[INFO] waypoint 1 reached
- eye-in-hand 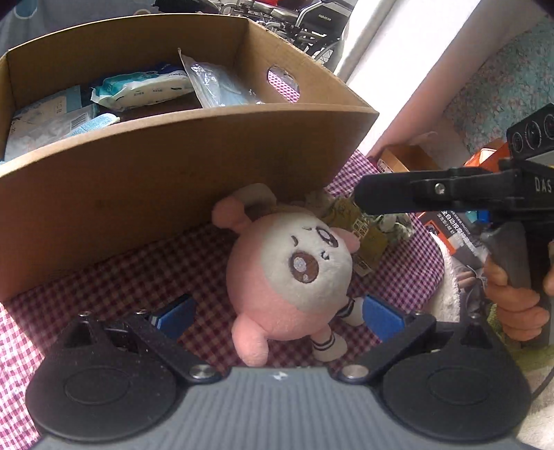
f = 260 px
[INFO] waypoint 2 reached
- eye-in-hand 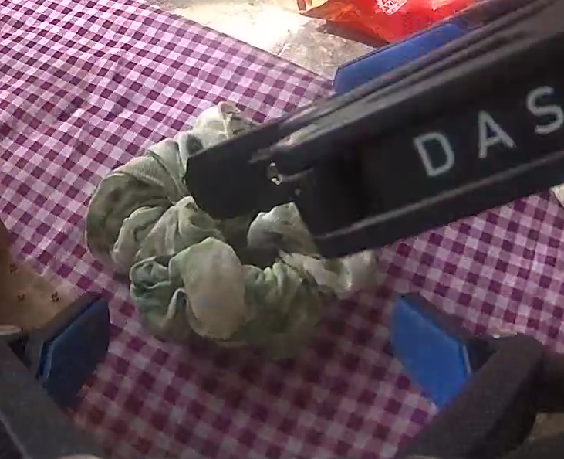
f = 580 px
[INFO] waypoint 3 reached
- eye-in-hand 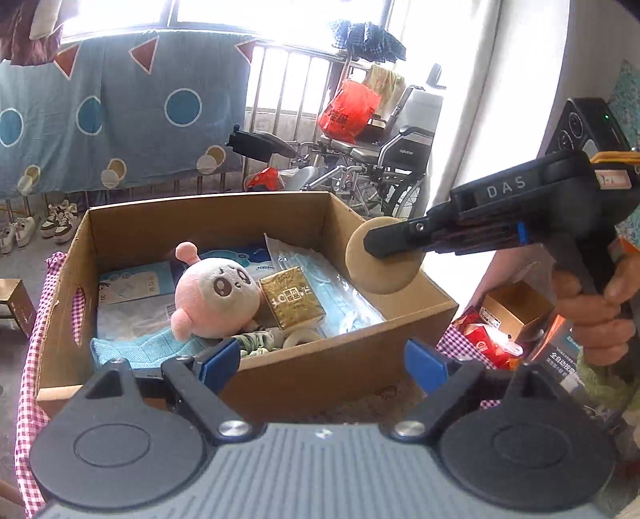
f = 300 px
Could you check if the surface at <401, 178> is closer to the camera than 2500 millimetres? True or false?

true

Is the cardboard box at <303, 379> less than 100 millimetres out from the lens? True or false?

false

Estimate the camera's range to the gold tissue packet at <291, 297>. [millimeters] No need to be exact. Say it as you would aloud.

three hundred thirty-five millimetres

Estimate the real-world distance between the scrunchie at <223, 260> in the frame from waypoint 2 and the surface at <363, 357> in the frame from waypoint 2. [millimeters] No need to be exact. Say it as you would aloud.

fifty-six millimetres

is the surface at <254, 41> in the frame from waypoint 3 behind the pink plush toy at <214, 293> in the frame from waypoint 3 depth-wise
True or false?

true

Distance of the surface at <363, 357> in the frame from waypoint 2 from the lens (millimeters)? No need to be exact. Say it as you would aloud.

one hundred seventy-four millimetres

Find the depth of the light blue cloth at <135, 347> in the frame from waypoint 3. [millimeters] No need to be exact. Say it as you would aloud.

two hundred forty-four millimetres

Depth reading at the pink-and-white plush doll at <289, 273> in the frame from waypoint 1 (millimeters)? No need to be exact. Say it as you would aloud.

one hundred fifty millimetres

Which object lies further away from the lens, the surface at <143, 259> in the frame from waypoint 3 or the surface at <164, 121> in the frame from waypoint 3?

the surface at <164, 121> in the frame from waypoint 3

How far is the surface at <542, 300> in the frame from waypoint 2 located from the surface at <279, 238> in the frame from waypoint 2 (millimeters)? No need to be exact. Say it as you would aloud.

ninety-nine millimetres

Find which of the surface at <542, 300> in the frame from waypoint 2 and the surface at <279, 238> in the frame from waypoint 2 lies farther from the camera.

the surface at <542, 300> in the frame from waypoint 2

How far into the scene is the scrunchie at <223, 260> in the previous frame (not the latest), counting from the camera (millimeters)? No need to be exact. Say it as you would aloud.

one hundred fifty-four millimetres

